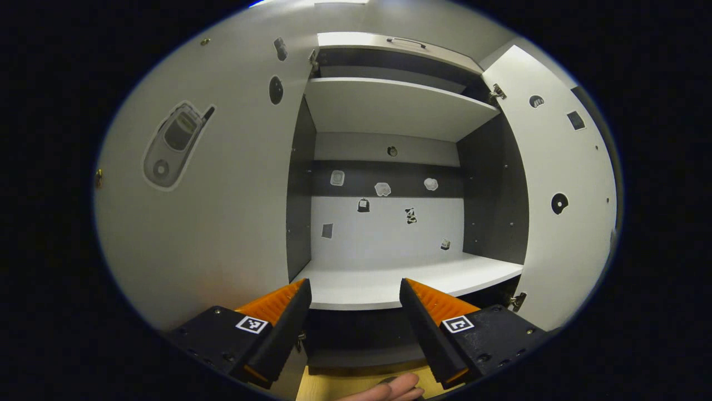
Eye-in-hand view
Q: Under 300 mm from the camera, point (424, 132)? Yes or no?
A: No.
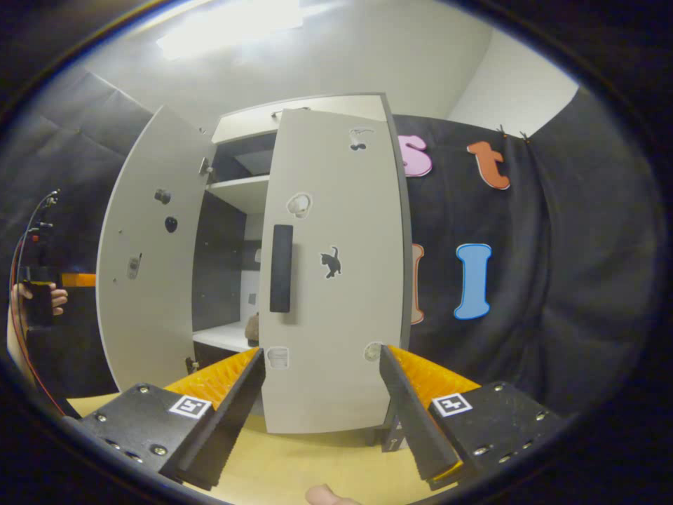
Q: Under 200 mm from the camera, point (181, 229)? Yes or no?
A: No.
